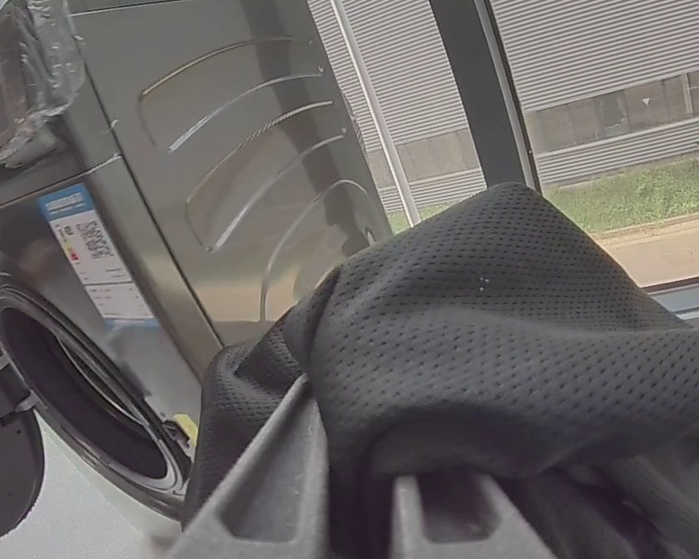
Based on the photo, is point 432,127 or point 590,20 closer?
point 590,20

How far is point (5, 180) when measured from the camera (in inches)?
10.95

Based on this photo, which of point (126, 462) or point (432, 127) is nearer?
point (126, 462)

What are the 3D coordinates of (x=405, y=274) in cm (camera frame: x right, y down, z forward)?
(1.1, -0.1, 8.8)

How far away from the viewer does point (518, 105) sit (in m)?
0.69

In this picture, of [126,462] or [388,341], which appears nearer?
[388,341]

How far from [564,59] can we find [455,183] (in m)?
0.31

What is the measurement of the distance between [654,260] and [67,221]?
3.174ft

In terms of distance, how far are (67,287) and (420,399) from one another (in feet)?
1.11

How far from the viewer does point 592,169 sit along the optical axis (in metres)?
0.73

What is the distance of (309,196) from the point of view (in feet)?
1.50

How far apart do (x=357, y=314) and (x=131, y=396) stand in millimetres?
405

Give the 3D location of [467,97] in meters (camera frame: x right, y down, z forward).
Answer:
(0.181, -0.267, 0.607)

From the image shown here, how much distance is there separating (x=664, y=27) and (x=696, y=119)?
0.576 ft

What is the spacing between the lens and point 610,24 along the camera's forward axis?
0.57 meters

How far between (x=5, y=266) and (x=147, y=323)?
24.0 cm

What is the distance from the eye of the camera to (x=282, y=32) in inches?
16.90

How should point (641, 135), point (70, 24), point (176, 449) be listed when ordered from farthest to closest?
1. point (641, 135)
2. point (176, 449)
3. point (70, 24)

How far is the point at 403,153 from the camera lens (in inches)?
32.99

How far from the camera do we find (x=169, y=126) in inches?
11.55

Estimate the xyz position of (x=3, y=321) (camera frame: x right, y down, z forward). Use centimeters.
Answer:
(-44.4, 8.3, 49.9)

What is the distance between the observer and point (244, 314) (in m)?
0.36

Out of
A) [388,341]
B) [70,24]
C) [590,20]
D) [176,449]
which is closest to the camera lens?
[388,341]
